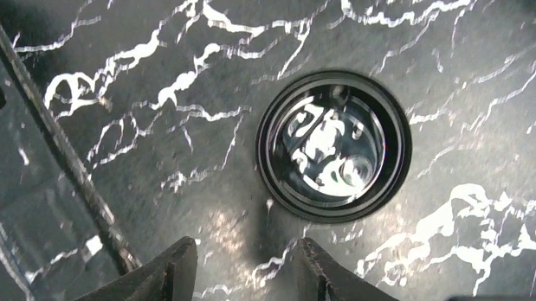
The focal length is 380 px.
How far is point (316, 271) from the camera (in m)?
0.105
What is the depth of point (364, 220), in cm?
23.8
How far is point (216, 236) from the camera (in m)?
0.247
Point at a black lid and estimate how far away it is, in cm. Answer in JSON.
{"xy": [335, 145], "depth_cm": 23.7}
